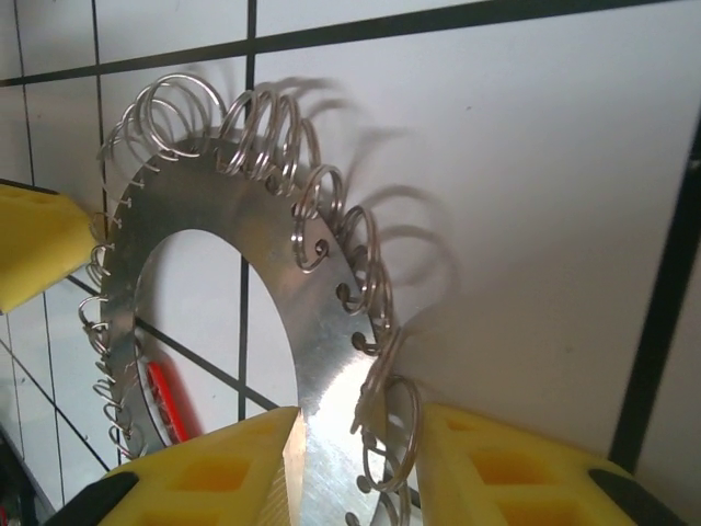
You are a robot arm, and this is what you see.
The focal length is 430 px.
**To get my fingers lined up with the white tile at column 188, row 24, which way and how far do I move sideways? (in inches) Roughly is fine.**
left 2 inches

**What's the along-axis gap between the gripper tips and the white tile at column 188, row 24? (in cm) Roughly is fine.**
8 centimetres

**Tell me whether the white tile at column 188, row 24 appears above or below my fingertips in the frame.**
above

